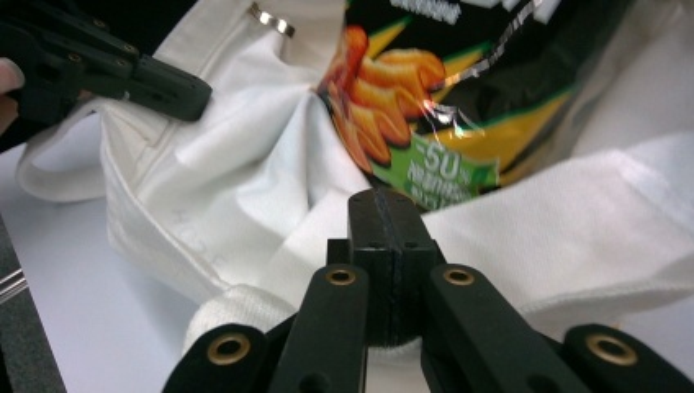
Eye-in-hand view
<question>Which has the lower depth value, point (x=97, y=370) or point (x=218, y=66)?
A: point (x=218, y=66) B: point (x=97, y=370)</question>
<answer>B: point (x=97, y=370)</answer>
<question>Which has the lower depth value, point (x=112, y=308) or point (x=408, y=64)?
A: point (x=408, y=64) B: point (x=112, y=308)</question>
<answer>A: point (x=408, y=64)</answer>
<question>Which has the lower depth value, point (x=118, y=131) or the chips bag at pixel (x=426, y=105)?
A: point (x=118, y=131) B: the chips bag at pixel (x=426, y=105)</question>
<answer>B: the chips bag at pixel (x=426, y=105)</answer>
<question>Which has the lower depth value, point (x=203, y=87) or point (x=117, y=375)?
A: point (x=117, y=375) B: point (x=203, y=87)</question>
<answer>A: point (x=117, y=375)</answer>
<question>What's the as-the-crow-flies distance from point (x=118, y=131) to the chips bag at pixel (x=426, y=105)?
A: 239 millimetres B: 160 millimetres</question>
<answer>B: 160 millimetres</answer>
